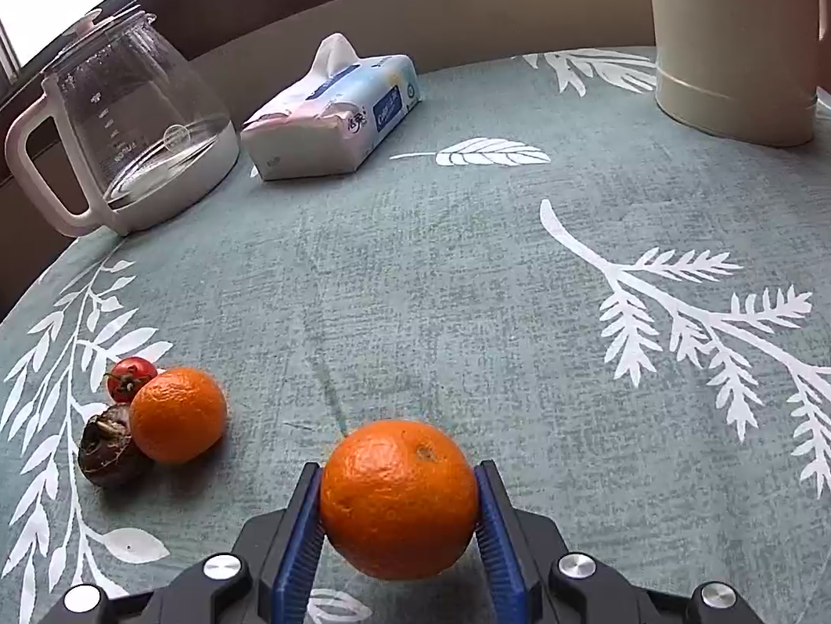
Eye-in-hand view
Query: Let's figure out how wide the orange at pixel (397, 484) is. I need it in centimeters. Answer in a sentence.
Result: It's about 3.5 centimeters across.
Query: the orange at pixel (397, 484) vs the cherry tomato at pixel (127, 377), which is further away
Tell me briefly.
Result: The cherry tomato, by depth.
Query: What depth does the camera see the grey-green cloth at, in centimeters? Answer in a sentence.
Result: Its depth is about 13.1 centimeters.
